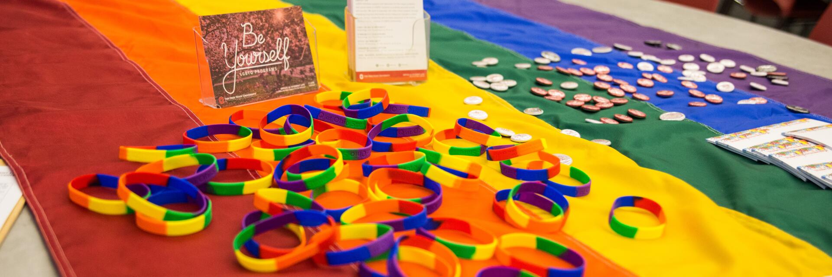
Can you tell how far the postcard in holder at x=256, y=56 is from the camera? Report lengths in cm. I'd say 75.3 cm.
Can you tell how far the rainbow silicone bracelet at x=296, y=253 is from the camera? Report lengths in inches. Maybe 19.4 in.
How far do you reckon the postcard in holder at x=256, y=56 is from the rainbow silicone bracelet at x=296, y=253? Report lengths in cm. It's about 31.4 cm.
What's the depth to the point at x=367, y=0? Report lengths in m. About 0.816 m.
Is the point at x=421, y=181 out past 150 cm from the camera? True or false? False
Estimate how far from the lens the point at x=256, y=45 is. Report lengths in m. It's 0.753 m away.
